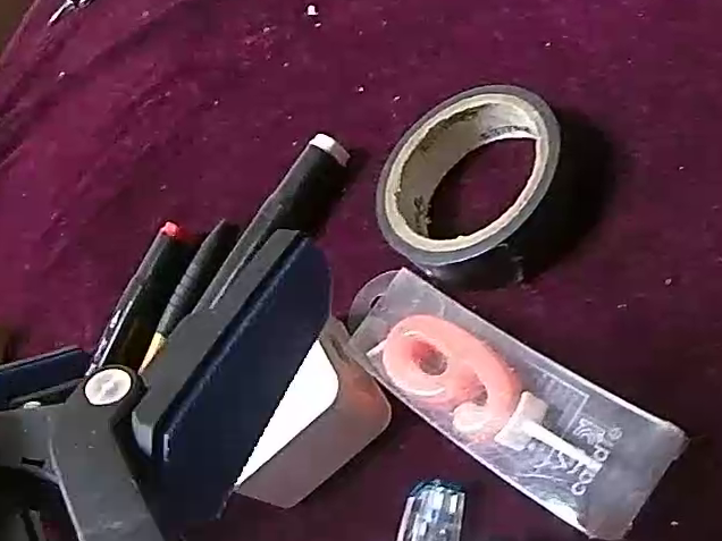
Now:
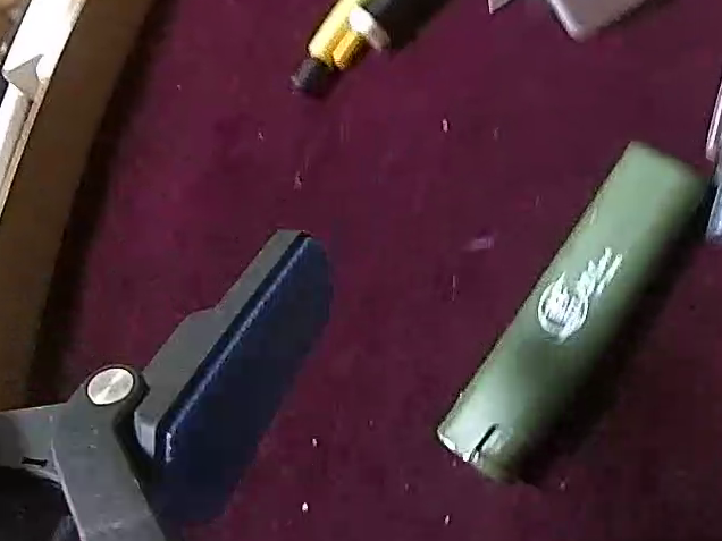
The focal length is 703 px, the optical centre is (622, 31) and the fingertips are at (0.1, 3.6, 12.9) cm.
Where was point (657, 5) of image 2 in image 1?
[343, 478]
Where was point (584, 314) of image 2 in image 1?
out of view
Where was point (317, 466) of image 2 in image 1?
out of view
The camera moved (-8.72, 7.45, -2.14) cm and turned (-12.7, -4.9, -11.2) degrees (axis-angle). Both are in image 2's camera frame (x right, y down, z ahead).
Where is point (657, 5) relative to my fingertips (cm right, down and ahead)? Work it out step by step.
Same point in image 1: (343, 478)
Lens distortion: too large to triangulate
Depth ≈ 19.4 cm
Right of the camera = (x - centre x) * depth / focal length = (657 - 622) * 19.4 / 703 = 1.0 cm
Down from the camera = (y - centre y) * depth / focal length = (5 - 31) * 19.4 / 703 = -0.7 cm
From the fingertips = (right, down, depth) - fingertips = (1.0, -0.7, 19.4) - (0.1, 3.6, 12.9) = (0.9, -4.3, 6.5) cm
If I closed now, would that point be between the fingertips? no
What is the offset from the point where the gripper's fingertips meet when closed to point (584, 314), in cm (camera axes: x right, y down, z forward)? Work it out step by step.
Same point in image 1: out of view, so can't triangulate
Depth ≈ 13.7 cm
Right of the camera ≈ -0.8 cm
Down from the camera ≈ 5.9 cm
From the fingertips = (right, down, depth) - fingertips = (-0.8, 5.9, 13.7) - (0.1, 3.6, 12.9) = (-0.9, 2.3, 0.8) cm
If I closed now, would that point be between the fingertips? no
